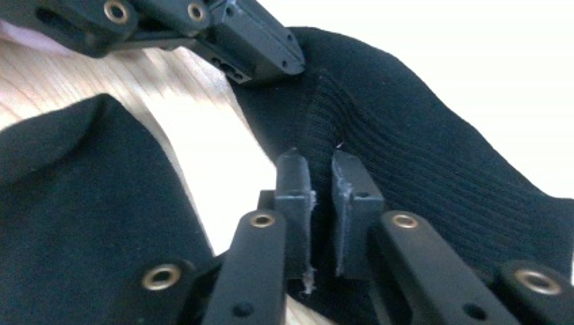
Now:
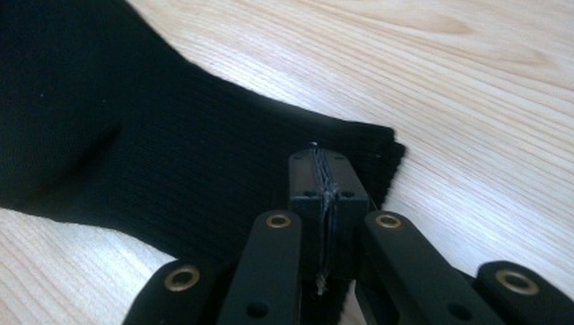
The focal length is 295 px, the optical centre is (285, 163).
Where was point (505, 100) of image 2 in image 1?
out of view
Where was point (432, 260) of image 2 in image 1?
on the gripper
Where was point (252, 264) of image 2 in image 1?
on the gripper
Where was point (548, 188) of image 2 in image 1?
out of view
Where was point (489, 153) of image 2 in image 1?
out of view
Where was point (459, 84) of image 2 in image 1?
out of view
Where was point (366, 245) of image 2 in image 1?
on the gripper
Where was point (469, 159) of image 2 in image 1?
out of view
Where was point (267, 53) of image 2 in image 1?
out of view
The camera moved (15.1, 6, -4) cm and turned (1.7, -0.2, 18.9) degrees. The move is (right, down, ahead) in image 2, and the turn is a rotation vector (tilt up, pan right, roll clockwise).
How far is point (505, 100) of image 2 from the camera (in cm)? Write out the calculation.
Match in image 1: out of view, so can't triangulate
Depth ≈ 12.5 cm
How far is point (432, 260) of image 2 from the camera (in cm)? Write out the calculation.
Match in image 1: it moves with the camera, so can't triangulate
Depth ≈ 5.9 cm
